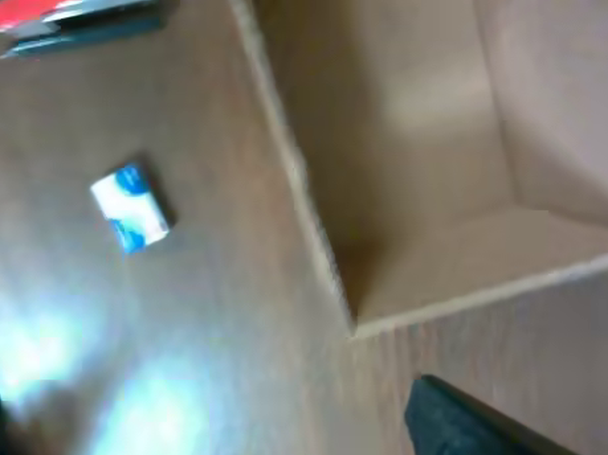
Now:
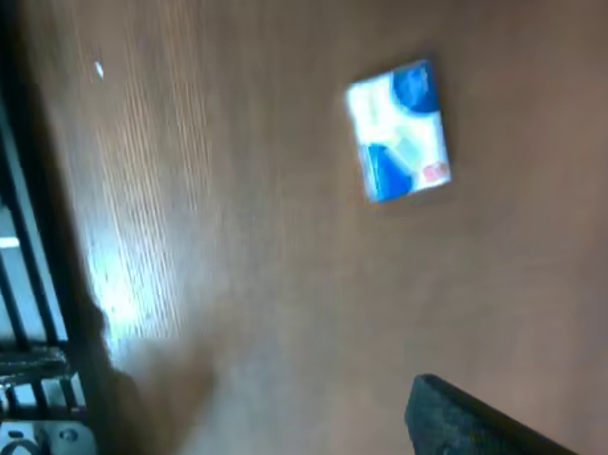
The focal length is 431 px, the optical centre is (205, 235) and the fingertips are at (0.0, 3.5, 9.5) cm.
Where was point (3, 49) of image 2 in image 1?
out of view
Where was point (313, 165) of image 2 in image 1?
[86, 236]
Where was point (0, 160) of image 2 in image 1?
out of view
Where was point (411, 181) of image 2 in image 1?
[142, 238]
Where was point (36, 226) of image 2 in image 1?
out of view
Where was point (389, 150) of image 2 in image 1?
[124, 221]
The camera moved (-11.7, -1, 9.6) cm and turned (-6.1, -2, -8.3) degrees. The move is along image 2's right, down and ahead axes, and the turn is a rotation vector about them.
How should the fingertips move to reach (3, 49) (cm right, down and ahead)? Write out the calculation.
Same point in image 1: out of view, so can't triangulate
Depth by eye ≈ 20.4 cm
Right of the camera ≈ -9.7 cm
Down from the camera ≈ -8.9 cm
From the fingertips = (right, down, depth) − fingertips = (-9.7, -8.9, 20.4) − (0.0, 3.5, 9.5) = (-9.7, -12.4, 10.9) cm
Between the fingers? no
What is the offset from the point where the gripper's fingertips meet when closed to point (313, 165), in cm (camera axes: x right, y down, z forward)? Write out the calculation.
Same point in image 1: (86, 236)
Lens distortion: small
Corrected for the turn = (86, 236) rotated by (6.1, 2, 8.3) degrees = (106, 174)
Shift in x = 106 − 313 = -207 px
Pixels from centre = 106 − 205 = -99 px
Depth = (focal length × move right − pixels from centre × move ahead) ÷ shift = (431 × (-11.7) − (-99) × 9.6) ÷ (-207) = (-5042.7 − (-950.4)) ÷ (-207) = -4092.3 ÷ (-207) = 19.8 cm
Right of the camera = (x − centre x) × depth ÷ focal length = (313 − 205) × 19.8 ÷ 431 = 5.0 cm
Down from the camera = (y − centre y) × depth ÷ focal length = (165 − 235) × 19.8 ÷ 431 = -3.2 cm
From the fingertips = (right, down, depth) − fingertips = (5.0, -3.2, 19.8) − (0.0, 3.5, 9.5) = (5.0, -6.7, 10.3) cm
Between the fingers? no
